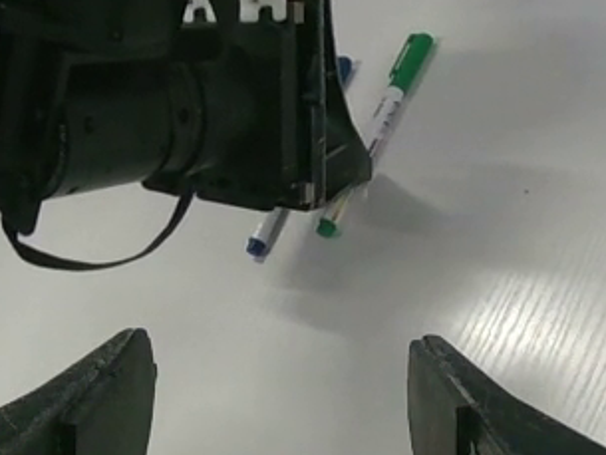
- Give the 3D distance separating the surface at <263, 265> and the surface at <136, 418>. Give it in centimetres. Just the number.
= 31.7
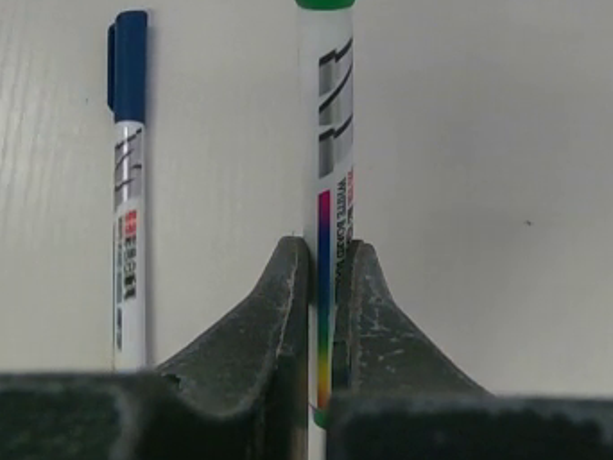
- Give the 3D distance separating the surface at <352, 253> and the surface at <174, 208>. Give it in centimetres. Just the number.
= 12.9
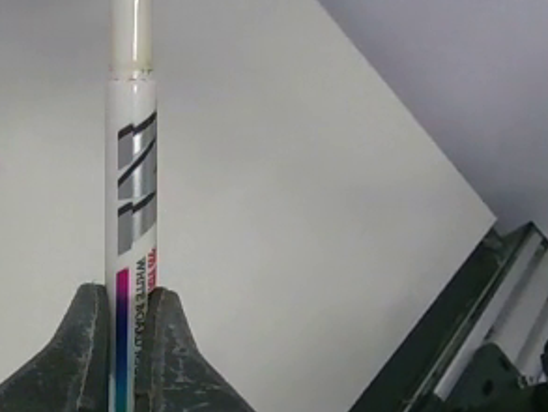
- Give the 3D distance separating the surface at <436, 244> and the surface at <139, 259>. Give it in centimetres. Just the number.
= 47.5
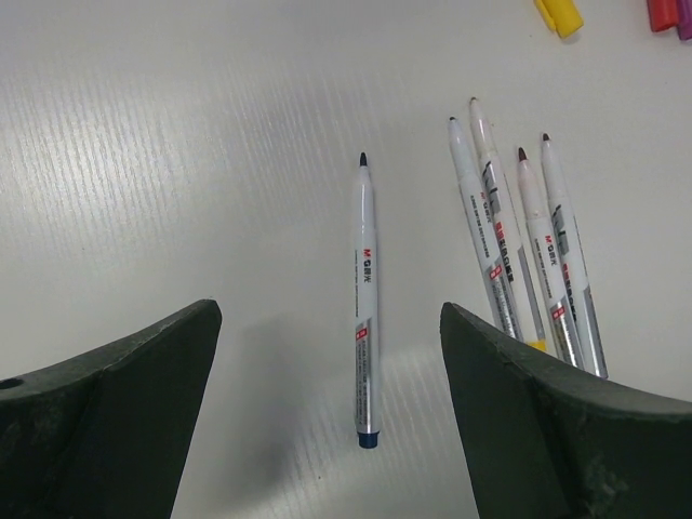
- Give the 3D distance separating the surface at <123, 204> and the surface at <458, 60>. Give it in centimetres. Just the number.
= 17.2
